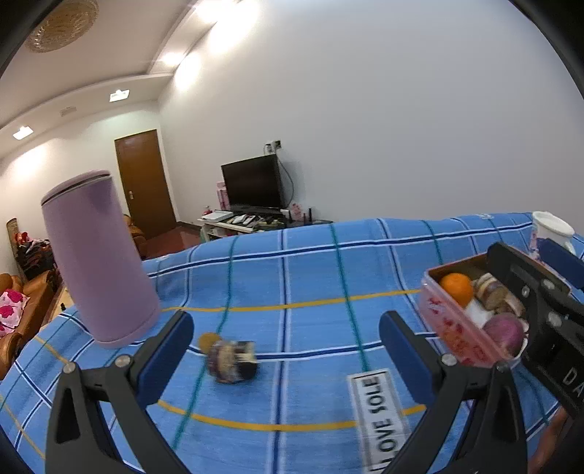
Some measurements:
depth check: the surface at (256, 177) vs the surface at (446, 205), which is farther surface at (256, 177)
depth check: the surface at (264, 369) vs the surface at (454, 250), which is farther surface at (454, 250)
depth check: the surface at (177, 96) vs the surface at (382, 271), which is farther surface at (177, 96)
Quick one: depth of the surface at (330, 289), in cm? 28.0
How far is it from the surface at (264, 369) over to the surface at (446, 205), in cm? 125.3
